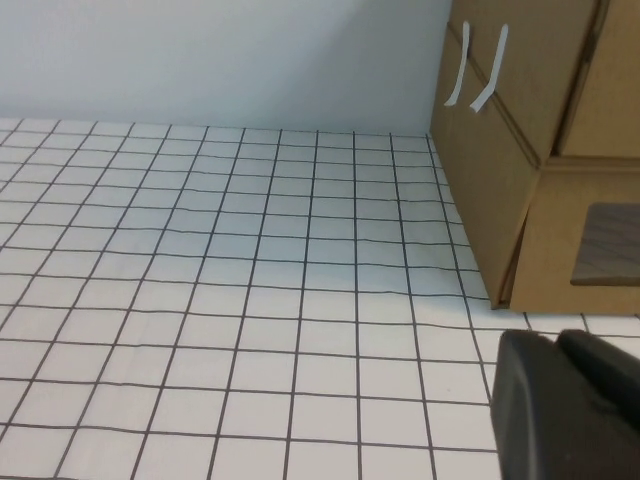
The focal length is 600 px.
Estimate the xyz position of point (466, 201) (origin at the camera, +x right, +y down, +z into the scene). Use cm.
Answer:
(15.2, -4.7, 60.5)

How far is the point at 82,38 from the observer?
0.724m

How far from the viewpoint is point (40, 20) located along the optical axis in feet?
2.337

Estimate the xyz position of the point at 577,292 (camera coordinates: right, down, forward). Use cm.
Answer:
(21.5, 3.6, 49.9)

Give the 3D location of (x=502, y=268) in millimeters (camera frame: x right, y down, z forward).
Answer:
(154, 17, 498)

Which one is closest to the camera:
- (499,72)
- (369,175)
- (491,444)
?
(491,444)

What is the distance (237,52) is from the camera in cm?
72.9

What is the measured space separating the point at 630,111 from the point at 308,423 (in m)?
0.302

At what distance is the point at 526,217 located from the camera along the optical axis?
1.505 ft

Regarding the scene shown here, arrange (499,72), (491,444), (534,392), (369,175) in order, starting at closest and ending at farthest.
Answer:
(534,392), (491,444), (499,72), (369,175)

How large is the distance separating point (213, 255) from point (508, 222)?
265 millimetres

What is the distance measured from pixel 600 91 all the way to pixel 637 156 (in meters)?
0.061

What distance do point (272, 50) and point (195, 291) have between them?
0.344m

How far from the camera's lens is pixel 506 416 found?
109 mm

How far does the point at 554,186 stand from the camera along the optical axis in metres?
0.443

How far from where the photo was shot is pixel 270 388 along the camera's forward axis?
44.4cm

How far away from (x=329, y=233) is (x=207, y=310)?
15.7 centimetres

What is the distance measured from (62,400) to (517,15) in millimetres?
456

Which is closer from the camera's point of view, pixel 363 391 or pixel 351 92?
pixel 363 391

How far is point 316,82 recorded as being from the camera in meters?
0.750

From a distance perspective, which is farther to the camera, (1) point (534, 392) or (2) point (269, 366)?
(2) point (269, 366)

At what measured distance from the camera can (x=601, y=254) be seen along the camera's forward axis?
0.506m

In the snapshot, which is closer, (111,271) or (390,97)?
(111,271)
